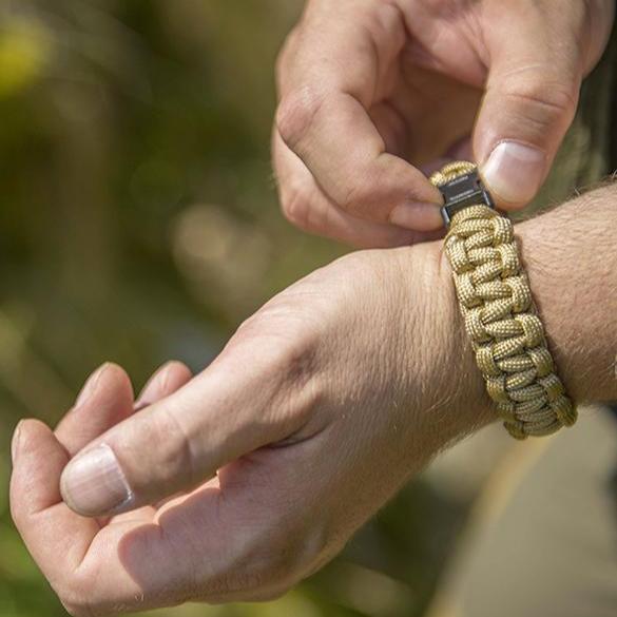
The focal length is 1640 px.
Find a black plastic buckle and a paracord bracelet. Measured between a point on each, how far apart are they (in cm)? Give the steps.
Black plastic buckle: pixel (463, 195), depth ≈ 47.9 cm
Paracord bracelet: pixel (500, 307), depth ≈ 44.6 cm
Gap across the image ≈ 3.3 cm
Depth gap = 47.9 - 44.6 = 3.3 cm
Total distance = √(gap across the image² + depth gap²) = √(3.3² + 3.3²) = 4.7 cm
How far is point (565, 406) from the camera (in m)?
0.46
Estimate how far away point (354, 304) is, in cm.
45.6
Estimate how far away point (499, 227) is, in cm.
45.8
